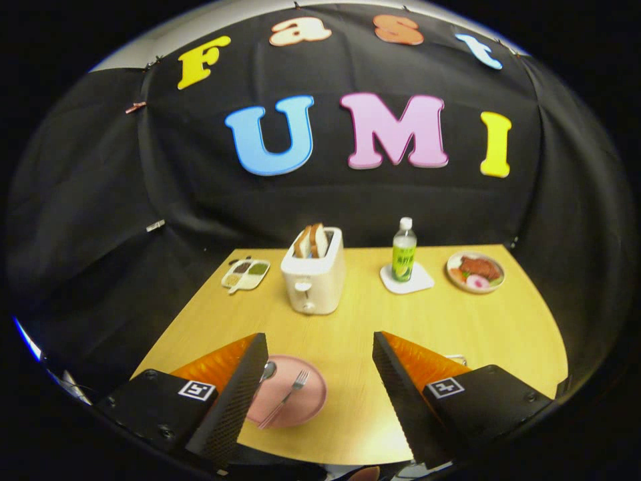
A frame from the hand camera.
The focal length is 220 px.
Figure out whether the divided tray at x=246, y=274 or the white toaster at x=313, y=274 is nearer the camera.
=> the white toaster
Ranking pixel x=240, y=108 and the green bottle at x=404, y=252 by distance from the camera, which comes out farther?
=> pixel x=240, y=108
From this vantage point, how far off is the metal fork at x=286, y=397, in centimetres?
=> 31.5 cm
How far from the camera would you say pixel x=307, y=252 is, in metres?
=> 0.543 m
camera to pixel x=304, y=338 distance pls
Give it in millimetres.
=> 478 mm
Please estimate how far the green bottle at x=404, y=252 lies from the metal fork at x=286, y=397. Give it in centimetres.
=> 47.7 cm
